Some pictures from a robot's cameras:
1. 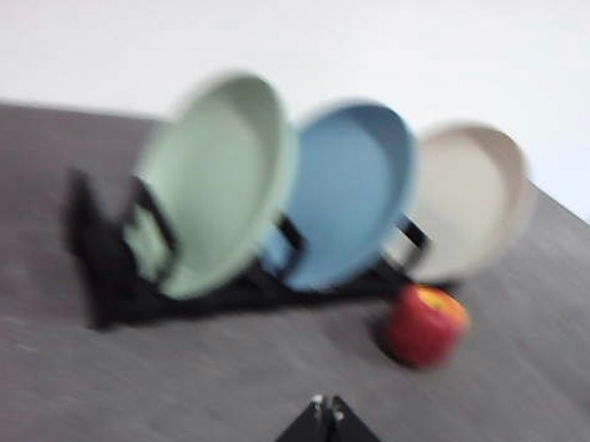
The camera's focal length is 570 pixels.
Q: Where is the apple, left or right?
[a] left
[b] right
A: b
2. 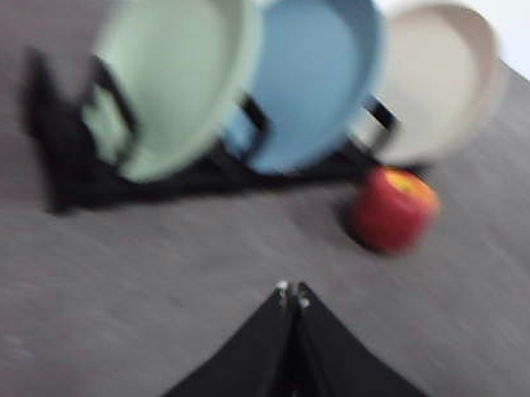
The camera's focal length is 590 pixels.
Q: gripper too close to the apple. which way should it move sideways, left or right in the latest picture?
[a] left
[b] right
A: a
